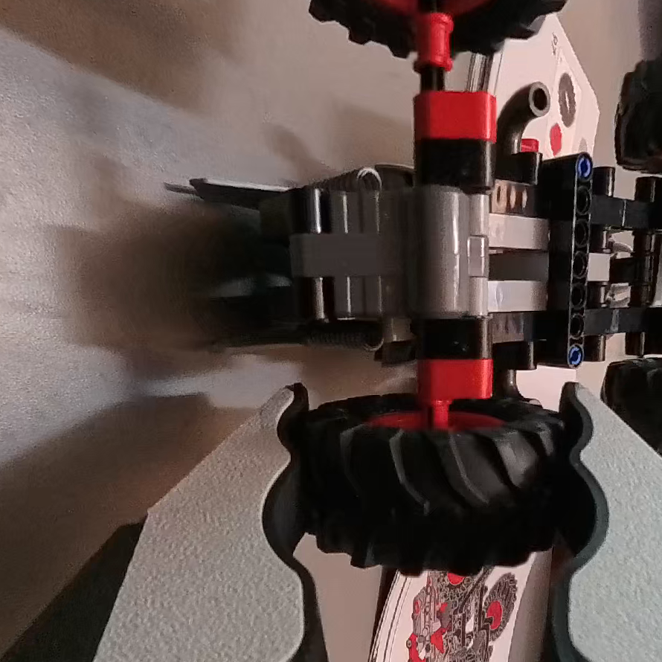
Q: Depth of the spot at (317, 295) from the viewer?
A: 120 mm
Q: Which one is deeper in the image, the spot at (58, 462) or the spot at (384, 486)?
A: the spot at (58, 462)
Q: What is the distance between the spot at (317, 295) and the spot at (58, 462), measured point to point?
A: 70 mm
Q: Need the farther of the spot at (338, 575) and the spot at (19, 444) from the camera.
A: the spot at (338, 575)
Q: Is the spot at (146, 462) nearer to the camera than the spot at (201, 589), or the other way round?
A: the spot at (201, 589)
